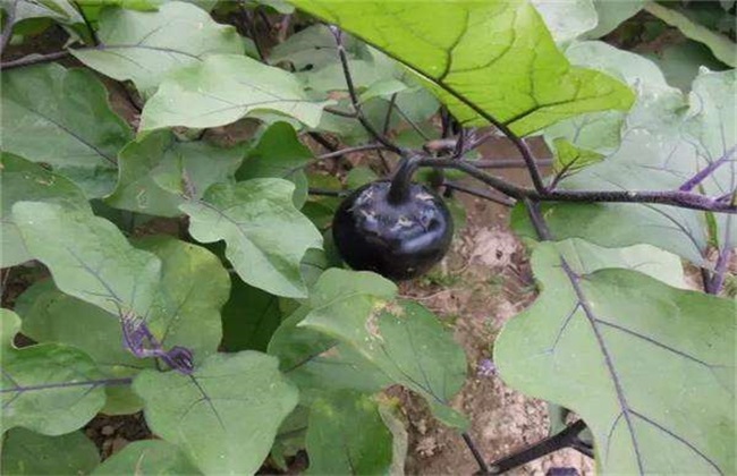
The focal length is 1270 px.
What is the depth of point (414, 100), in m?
1.249
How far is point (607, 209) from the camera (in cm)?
100.2
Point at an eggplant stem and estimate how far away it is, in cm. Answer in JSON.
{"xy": [403, 180], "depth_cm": 103.2}
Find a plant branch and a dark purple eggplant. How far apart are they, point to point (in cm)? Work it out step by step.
Plant branch: at (355, 95), depth ≈ 106.3 cm
Dark purple eggplant: at (392, 227), depth ≈ 104.8 cm
Difference in the image plane ≈ 11.5 cm
Depth difference = 106.3 - 104.8 = 1.5 cm
Distance = √(difference in the image plane² + depth difference²) = √(11.5² + 1.5²) = 11.6 cm
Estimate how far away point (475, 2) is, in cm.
79.3
